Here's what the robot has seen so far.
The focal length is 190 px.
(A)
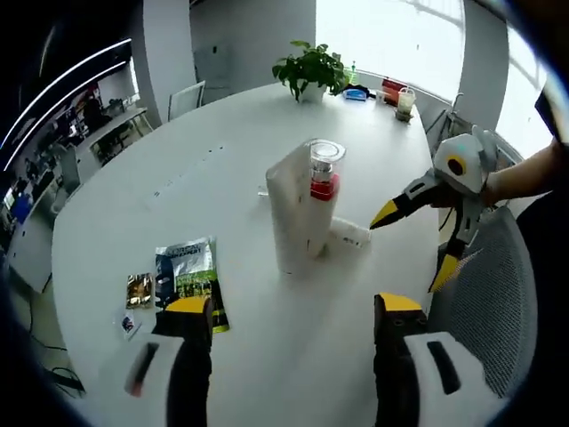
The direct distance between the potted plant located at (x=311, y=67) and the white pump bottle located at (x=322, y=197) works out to 0.809 m.
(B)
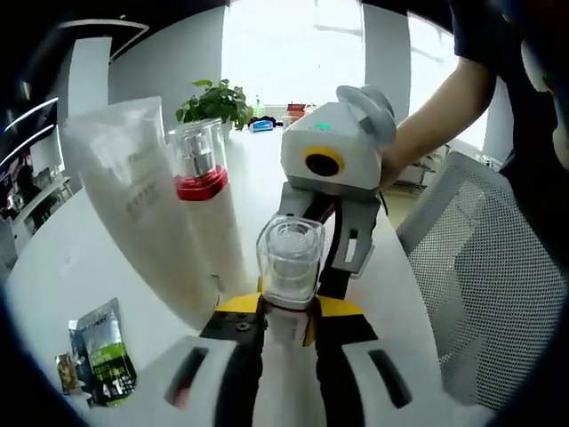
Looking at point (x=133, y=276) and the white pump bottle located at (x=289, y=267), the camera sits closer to the white pump bottle located at (x=289, y=267).
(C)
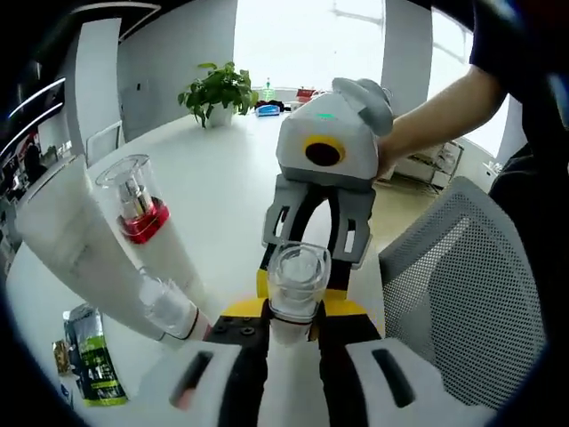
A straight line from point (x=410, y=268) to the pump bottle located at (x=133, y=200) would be 0.302 m long.
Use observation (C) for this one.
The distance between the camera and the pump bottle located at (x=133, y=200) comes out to 0.091 m.
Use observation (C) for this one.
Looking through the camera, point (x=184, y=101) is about 0.696 m away.
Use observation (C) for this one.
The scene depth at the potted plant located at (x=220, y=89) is 0.654 m.
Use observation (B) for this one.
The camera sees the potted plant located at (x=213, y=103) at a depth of 0.704 m.
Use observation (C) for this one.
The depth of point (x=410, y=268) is 0.208 m.
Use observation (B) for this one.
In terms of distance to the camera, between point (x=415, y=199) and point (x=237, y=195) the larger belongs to point (x=415, y=199).
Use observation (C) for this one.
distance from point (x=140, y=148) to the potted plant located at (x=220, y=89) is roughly 0.459 m
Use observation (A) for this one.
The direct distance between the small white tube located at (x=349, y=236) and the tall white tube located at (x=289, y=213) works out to 0.158 m.
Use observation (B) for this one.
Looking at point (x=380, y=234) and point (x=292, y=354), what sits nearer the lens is point (x=292, y=354).
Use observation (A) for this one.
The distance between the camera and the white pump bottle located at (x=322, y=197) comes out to 0.187 m.
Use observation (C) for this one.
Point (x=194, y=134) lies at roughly 0.710 m from the camera.
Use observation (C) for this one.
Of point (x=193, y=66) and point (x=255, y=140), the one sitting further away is point (x=193, y=66).
